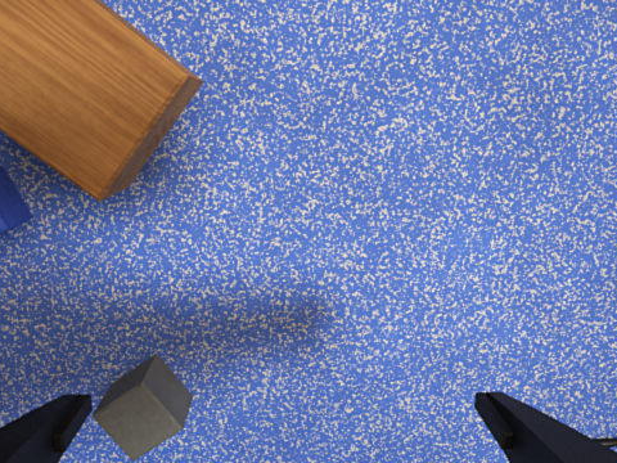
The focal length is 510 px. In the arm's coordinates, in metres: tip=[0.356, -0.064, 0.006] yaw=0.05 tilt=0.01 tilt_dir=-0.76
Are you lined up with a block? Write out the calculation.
Block: pixel (144, 408)
Going straight down, the gripper lands at: (282, 278)
Gap right in the image ≈ -0.049 m
Gap up in the image ≈ -0.041 m
Image right, in the arm's axes = (cos(yaw), sin(yaw)) = (cos(0.05), sin(0.05)) = (0.999, 0.050)
Image up, in the arm's axes = (-sin(yaw), cos(yaw)) = (-0.050, 0.999)
Move = gap right × image right + gap up × image up = -0.049 × (0.999, 0.050) + (-0.041) × (-0.050, 0.999) = (-0.047, -0.043) m
Goal = tip + move = (0.356, -0.064) + (-0.047, -0.043) = (0.309, -0.107) m
Distance to move = √((-0.047)² + (-0.043)²) = 0.064 m
Lined up (within 0.02 m)? 0.064 ≥ 0.02, so no
